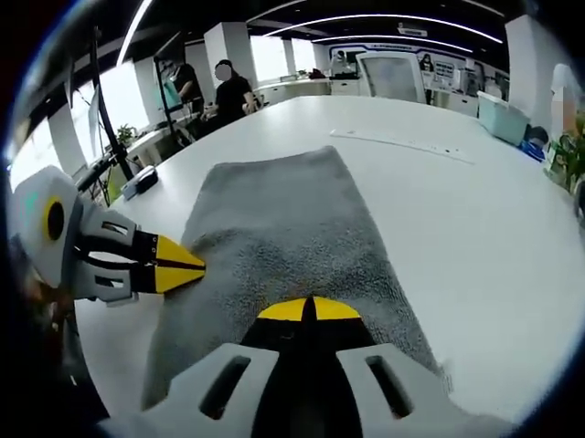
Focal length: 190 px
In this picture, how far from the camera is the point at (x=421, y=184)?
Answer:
It's 20.7cm away.
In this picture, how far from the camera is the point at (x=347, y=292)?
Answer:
It's 11.9cm away.
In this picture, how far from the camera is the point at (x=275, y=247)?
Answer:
It's 15.5cm away.
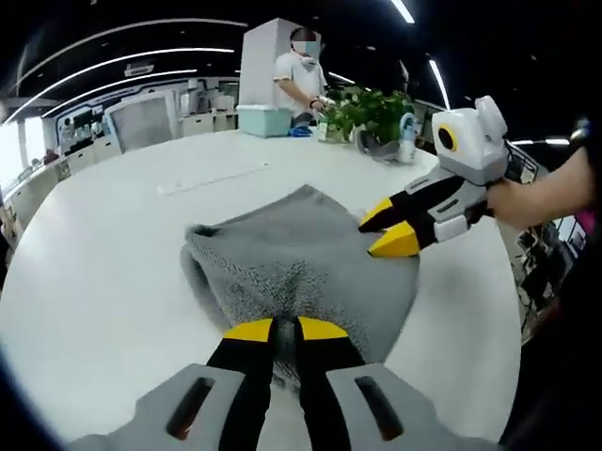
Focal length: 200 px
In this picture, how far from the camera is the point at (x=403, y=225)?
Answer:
It's 16.2cm away.
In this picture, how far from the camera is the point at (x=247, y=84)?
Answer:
It's 290.5cm away.
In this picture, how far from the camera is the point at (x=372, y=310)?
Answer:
It's 12.9cm away.
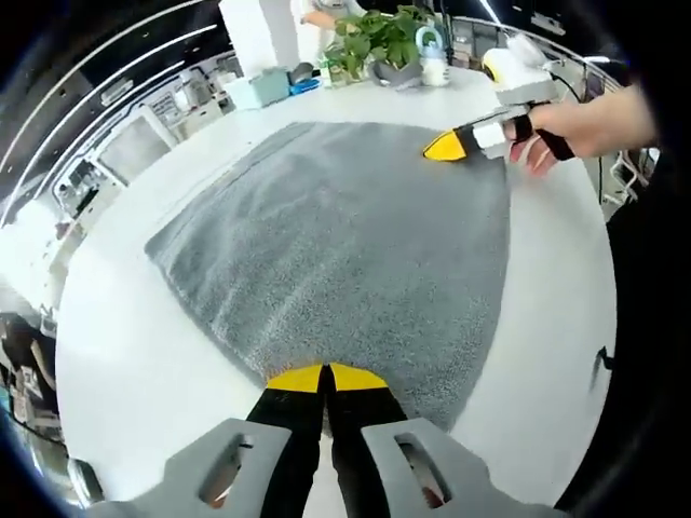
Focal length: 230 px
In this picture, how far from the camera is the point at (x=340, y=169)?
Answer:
It's 22.5cm away.
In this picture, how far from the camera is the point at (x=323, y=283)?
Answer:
It's 14.5cm away.
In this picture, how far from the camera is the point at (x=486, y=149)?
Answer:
It's 17.2cm away.
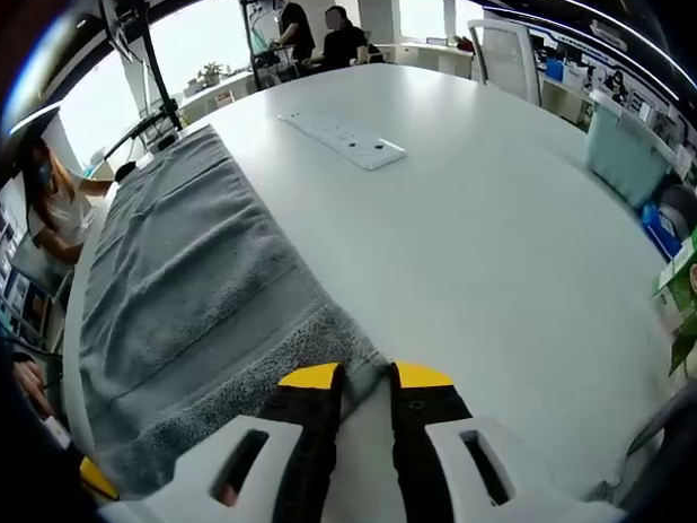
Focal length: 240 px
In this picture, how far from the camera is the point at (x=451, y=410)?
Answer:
It's 6.7cm away.
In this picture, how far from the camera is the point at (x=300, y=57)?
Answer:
It's 165.8cm away.
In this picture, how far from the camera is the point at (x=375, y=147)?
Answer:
It's 25.9cm away.
